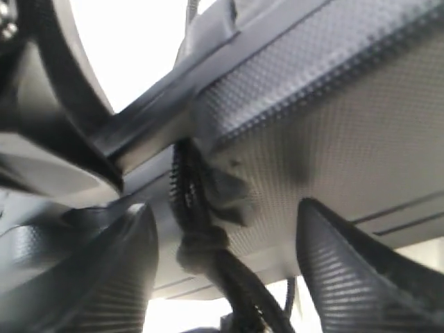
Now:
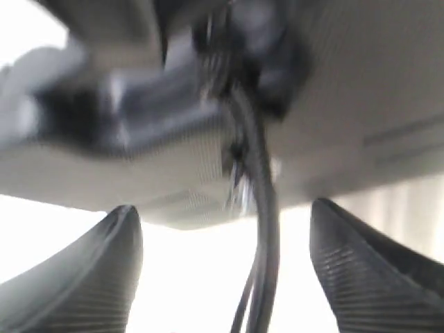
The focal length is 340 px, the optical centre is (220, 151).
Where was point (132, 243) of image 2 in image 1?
on the gripper
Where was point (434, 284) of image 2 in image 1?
on the gripper
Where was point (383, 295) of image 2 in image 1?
on the gripper
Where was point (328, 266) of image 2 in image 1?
on the gripper
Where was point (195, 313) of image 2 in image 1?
out of view
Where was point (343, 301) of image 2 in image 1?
on the gripper
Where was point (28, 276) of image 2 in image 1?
on the gripper
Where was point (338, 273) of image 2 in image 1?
on the gripper
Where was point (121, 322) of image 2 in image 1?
on the gripper
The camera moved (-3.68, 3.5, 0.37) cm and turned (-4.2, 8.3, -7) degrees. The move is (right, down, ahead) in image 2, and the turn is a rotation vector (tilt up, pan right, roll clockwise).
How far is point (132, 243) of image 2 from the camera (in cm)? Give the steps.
Match in image 1: it moves with the camera, so can't triangulate
Depth: about 10.8 cm
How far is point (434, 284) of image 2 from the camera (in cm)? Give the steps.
Match in image 1: it moves with the camera, so can't triangulate
Depth: about 6.4 cm
